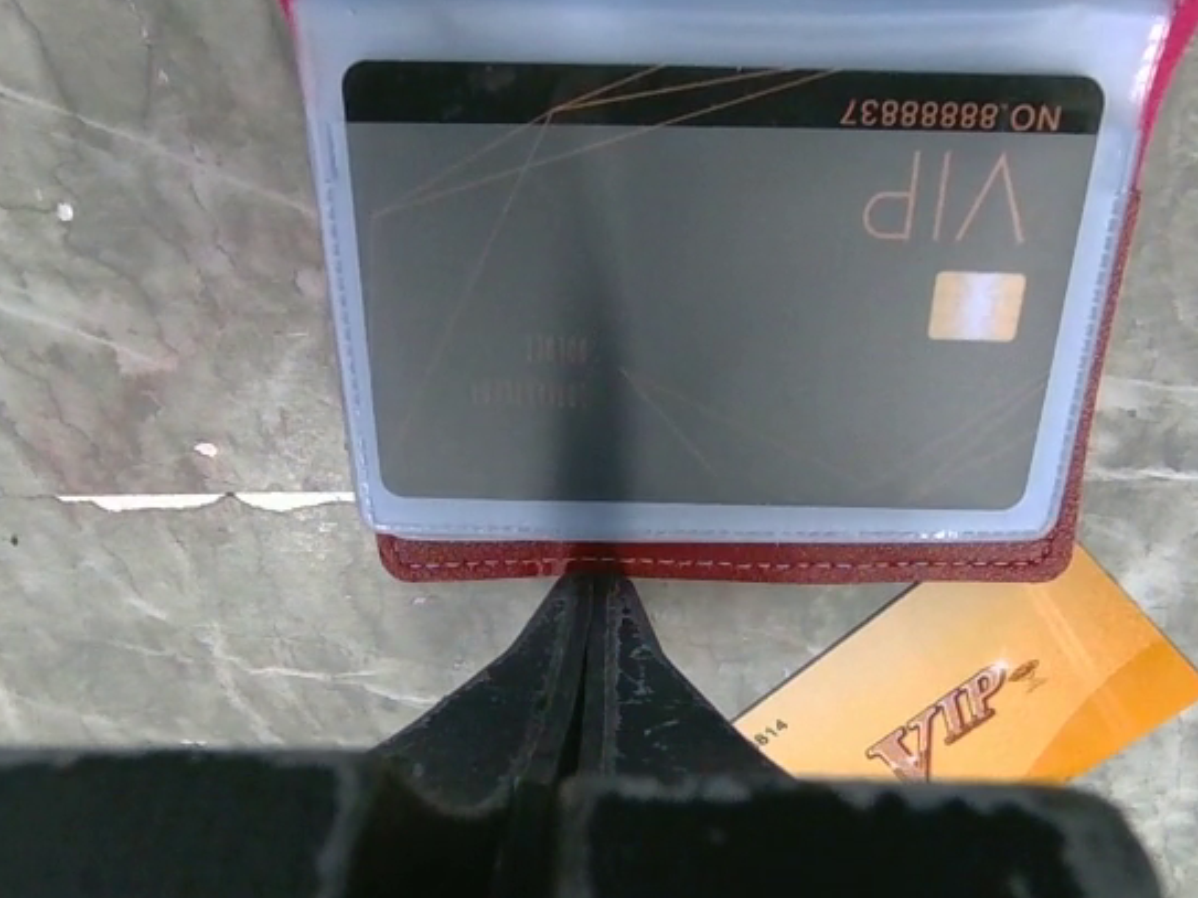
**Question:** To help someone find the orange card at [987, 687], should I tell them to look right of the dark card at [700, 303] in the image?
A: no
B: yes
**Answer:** B: yes

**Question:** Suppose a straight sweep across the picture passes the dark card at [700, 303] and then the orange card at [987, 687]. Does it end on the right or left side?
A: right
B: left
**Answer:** A: right

